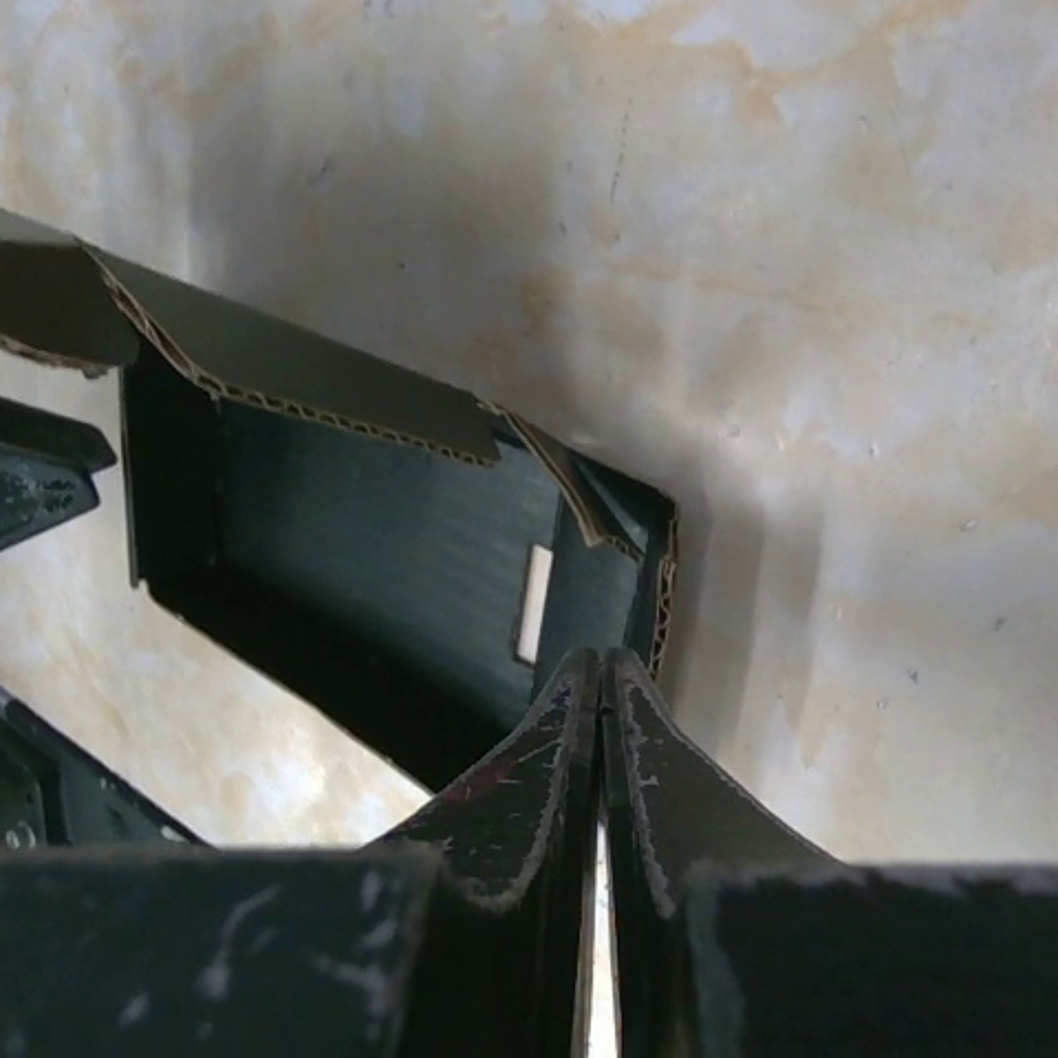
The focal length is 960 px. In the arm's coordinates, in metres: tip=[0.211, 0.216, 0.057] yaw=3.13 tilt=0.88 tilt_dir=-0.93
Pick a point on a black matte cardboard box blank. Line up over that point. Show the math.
Black matte cardboard box blank: pixel (351, 501)
Where the gripper would land: (746, 603)
Error right in the image ≈ -0.112 m
Error up in the image ≈ 0.009 m
Image right, in the arm's axes = (cos(yaw), sin(yaw)) = (cos(3.13), sin(3.13)) = (-1.000, 0.012)
Image up, in the arm's axes = (-sin(yaw), cos(yaw)) = (-0.012, -1.000)
Move = error right · image right + error up · image up = -0.112 · (-1.000, 0.012) + 0.009 · (-0.012, -1.000) = (0.112, -0.010) m
Goal = tip + move = (0.211, 0.216) + (0.112, -0.010) = (0.323, 0.206) m
Distance to move = √(0.112² + (-0.010)²) = 0.112 m
Already lined up (within 0.02 m)? 0.112 ≥ 0.02, so no
